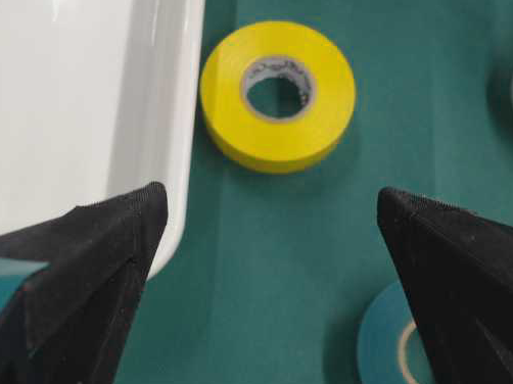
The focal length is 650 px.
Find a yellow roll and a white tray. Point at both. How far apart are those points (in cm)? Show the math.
Yellow roll: pixel (266, 49), depth ≈ 31.5 cm
White tray: pixel (73, 28), depth ≈ 33.2 cm
Difference across the image ≈ 10.0 cm
Depth difference = 33.2 − 31.5 = 1.7 cm
Distance = √(difference across the image² + depth difference²) = √(10.0² + 1.7²) = 10.1 cm
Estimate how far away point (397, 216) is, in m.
0.150
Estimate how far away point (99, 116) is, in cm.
31.6
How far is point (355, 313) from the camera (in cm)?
29.3
